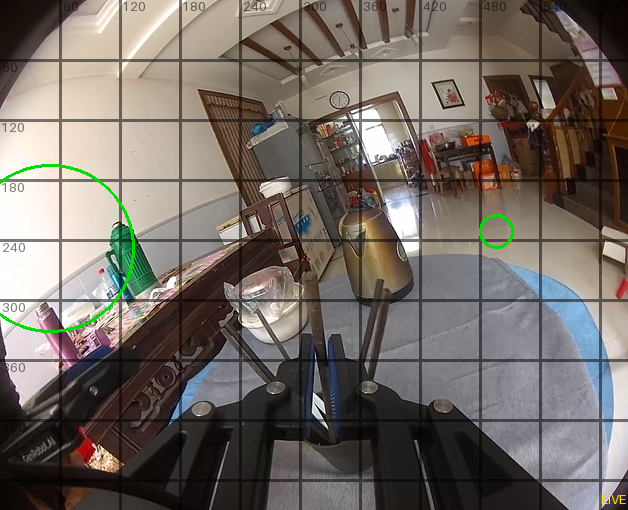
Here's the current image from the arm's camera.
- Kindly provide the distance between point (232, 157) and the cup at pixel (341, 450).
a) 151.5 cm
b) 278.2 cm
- b
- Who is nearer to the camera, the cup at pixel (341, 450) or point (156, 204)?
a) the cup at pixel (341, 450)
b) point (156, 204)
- a
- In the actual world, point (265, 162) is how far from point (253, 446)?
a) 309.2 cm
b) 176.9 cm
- a
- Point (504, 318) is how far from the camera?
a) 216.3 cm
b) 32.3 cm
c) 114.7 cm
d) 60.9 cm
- b
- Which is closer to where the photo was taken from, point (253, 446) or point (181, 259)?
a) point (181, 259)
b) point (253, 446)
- b
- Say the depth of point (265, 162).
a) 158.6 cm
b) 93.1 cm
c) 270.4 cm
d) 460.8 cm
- c
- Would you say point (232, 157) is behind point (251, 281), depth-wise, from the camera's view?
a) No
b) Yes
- b
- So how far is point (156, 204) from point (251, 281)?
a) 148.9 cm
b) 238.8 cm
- a
